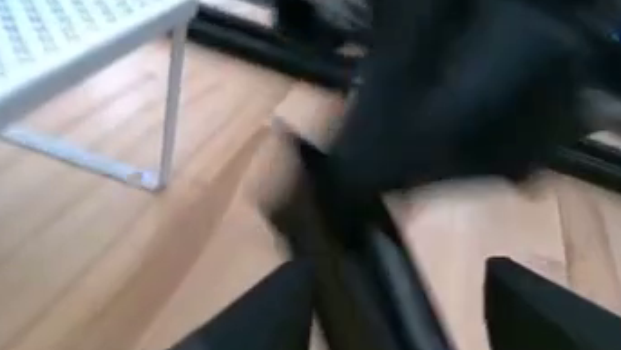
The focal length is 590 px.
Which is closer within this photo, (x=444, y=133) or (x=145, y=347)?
(x=444, y=133)

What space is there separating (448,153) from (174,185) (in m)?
0.308

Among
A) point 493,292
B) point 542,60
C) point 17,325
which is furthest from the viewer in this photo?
point 17,325

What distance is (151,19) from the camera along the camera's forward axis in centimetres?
30.5

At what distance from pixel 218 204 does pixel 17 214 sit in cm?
12.7

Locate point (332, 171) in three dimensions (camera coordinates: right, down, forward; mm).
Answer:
(6, -1, 145)

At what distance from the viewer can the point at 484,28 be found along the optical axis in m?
0.156

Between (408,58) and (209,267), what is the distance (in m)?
0.243

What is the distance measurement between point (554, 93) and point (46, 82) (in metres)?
0.188

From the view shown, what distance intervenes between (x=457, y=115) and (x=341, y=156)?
0.032m

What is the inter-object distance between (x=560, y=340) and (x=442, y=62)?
3.99 inches

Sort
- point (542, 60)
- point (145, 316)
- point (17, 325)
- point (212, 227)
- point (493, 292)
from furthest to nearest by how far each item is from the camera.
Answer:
point (212, 227) → point (145, 316) → point (17, 325) → point (542, 60) → point (493, 292)

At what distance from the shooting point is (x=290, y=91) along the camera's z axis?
0.614m

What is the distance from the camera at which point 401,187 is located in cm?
15.0

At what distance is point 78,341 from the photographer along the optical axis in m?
0.301

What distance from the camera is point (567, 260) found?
1.539 feet

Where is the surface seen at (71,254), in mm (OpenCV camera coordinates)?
(-139, 47, 351)

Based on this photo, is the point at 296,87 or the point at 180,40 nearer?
the point at 180,40

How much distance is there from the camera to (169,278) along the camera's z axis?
0.353 m

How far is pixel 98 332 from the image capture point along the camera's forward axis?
30.9 cm

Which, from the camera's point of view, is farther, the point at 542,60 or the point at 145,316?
the point at 145,316

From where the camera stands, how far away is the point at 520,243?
47.3 centimetres

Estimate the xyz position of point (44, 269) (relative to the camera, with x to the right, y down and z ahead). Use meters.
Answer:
(-0.149, 0.053, 0.337)
